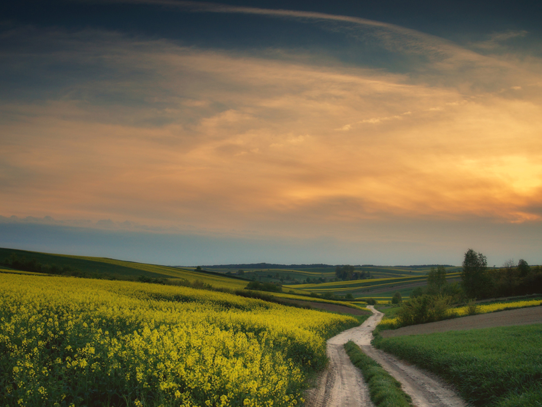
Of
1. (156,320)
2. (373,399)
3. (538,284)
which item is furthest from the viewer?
(538,284)

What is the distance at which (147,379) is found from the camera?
700 cm

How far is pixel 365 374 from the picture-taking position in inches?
583

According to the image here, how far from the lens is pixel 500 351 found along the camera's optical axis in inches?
576

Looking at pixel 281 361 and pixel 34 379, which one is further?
pixel 281 361

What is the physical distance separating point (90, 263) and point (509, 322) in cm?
7591

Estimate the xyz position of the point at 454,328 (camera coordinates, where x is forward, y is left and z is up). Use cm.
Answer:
(2799, -1516, -1045)

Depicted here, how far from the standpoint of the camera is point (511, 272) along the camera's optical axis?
71.0 meters

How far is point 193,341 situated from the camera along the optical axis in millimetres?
8879

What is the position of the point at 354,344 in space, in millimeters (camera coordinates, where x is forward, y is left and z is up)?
(24798, -6172, -10604)

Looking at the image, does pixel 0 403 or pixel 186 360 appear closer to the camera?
pixel 0 403

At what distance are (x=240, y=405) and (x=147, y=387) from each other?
1953mm

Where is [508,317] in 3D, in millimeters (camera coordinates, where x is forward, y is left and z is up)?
(30180, -21000, -10229)

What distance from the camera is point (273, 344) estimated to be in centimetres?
1524

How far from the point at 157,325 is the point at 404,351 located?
14544 millimetres

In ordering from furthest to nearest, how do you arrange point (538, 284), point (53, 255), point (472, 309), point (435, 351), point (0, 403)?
point (53, 255) > point (538, 284) > point (472, 309) > point (435, 351) > point (0, 403)

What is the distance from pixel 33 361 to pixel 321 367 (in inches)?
485

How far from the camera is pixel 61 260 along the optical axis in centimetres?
6836

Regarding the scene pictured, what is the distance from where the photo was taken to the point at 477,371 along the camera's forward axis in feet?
39.1

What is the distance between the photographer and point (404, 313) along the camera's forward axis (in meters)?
38.9

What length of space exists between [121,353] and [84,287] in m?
22.3

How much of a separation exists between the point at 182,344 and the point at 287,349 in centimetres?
776

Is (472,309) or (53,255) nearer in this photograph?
(472,309)
